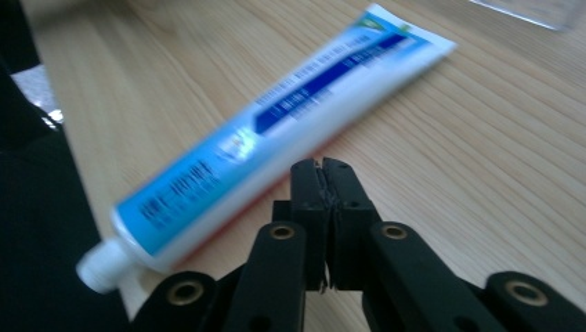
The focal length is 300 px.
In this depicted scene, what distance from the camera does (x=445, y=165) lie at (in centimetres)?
14.5

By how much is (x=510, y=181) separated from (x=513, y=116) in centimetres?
3.7

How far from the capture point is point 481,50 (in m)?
0.173

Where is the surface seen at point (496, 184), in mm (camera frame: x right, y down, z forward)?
(94, 9, 137)

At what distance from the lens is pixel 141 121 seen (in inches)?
7.61

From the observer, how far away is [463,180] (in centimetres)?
14.1

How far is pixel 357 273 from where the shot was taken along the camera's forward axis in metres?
0.076

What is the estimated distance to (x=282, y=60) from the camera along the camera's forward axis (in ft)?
0.646

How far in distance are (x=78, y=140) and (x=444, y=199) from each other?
8.68 inches

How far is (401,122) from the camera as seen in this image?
16.0cm

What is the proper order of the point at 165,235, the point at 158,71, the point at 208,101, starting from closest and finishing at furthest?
1. the point at 165,235
2. the point at 208,101
3. the point at 158,71

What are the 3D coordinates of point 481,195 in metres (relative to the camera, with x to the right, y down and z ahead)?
(0.086, 0.014, 0.136)

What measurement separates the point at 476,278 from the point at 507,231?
0.025 meters

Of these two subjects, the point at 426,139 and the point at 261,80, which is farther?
the point at 261,80

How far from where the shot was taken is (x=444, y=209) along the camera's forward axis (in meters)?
0.136

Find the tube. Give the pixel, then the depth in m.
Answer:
(275,139), 0.134 m

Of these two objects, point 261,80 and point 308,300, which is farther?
point 261,80

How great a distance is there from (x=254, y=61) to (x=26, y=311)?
0.185 meters
